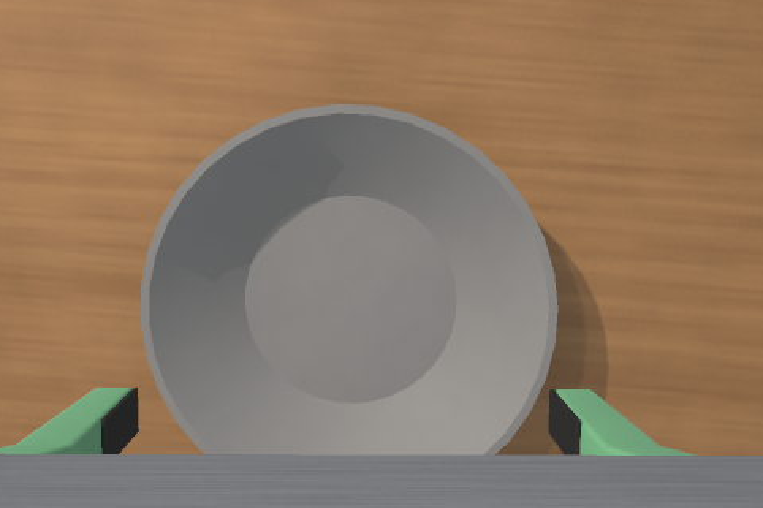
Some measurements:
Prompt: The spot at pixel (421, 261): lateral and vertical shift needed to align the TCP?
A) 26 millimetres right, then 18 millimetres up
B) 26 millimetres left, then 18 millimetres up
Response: A)

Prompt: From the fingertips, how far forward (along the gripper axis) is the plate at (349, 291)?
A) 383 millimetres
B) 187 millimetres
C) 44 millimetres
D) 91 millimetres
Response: D)

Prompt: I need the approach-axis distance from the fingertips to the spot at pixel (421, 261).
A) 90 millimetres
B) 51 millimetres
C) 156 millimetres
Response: A)

